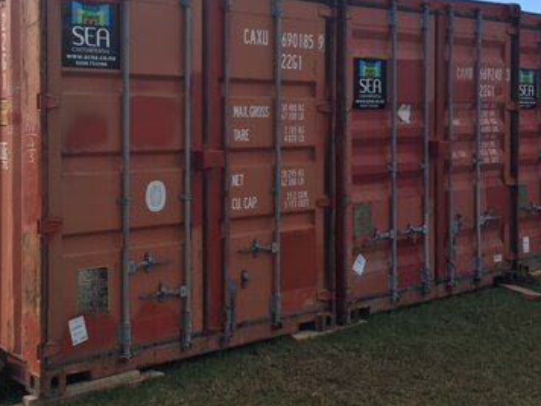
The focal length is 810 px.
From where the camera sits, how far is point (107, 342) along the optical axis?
5.52 metres

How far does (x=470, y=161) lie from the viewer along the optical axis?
8265 millimetres

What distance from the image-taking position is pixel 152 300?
18.9 ft

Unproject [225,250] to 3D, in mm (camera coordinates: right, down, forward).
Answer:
(-343, 355, 6143)

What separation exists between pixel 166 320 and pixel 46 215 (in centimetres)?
126

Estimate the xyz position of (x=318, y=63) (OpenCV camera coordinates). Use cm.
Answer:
(40, -118, 676)

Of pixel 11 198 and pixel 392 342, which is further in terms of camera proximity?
pixel 392 342

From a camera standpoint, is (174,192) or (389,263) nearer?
(174,192)

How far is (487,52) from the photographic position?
8436mm

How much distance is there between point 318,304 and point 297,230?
2.29 feet

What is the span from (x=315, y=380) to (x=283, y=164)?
1.73 metres

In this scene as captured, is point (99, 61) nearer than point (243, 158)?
Yes

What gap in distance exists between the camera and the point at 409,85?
7575mm

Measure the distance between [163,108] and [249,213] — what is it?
1148 millimetres

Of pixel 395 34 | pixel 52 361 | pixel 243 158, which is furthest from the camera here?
pixel 395 34

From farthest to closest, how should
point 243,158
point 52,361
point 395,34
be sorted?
point 395,34 > point 243,158 > point 52,361

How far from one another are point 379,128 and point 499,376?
2426 millimetres

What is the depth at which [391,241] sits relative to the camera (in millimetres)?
7475

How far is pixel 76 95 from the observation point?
5.20 meters

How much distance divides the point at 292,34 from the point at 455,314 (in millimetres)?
3003

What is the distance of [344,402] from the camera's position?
5.40 metres

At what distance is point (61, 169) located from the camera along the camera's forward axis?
5.15 metres

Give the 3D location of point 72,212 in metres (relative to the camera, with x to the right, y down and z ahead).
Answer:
(-1.30, 0.06, 5.24)
